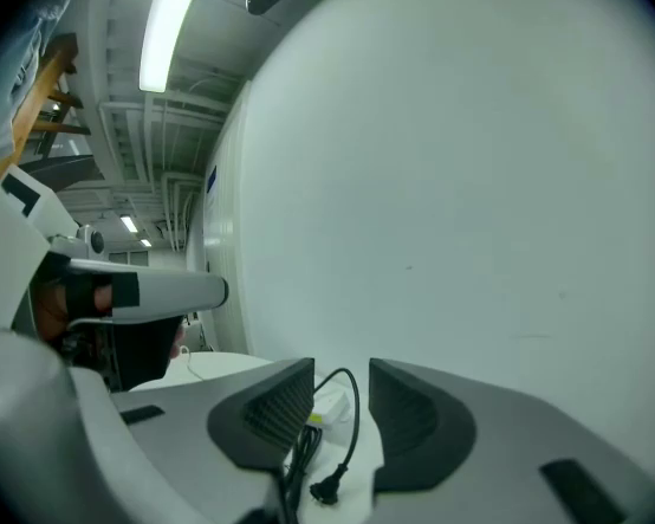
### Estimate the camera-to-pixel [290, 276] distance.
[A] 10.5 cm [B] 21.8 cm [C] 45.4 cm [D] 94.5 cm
[C]

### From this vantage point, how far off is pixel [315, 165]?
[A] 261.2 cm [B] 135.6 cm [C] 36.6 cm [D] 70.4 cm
[C]

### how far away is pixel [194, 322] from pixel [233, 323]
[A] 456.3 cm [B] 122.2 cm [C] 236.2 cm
[C]

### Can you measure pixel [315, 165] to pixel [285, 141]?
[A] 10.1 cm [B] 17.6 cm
[B]

